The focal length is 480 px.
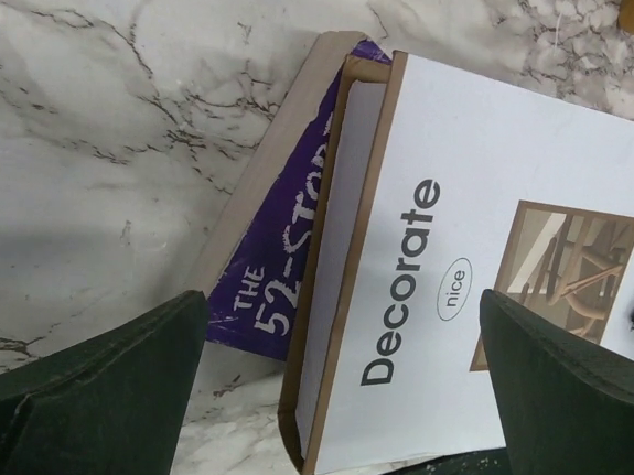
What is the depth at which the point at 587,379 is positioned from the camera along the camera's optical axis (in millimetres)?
75

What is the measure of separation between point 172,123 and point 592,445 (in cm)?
16.2

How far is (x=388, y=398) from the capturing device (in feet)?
0.60

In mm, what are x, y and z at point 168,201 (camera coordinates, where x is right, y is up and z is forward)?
(-55, 14, 186)

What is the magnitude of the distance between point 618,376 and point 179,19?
0.553 feet

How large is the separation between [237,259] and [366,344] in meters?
0.06

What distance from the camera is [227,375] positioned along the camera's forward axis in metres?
0.22

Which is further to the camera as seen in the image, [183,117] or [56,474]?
[183,117]

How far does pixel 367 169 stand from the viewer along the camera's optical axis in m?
0.15

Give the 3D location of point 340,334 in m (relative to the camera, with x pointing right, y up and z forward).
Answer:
(0.008, -0.034, 0.167)

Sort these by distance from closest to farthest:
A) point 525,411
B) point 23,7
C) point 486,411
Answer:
point 525,411 → point 23,7 → point 486,411

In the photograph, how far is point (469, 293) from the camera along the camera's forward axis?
182 mm

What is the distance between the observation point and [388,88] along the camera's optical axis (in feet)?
0.48

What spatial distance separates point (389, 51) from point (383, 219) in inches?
4.02

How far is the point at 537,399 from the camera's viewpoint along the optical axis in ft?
0.32

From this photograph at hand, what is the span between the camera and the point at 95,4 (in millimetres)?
156

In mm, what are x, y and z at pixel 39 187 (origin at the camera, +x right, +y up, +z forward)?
(-89, 16, 163)

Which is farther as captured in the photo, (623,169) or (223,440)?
(223,440)

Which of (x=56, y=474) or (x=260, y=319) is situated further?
(x=260, y=319)

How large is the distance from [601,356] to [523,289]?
110 mm

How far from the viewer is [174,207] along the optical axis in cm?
18.8

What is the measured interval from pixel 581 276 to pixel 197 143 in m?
0.17

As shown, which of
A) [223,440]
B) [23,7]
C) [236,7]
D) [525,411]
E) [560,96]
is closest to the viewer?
[525,411]
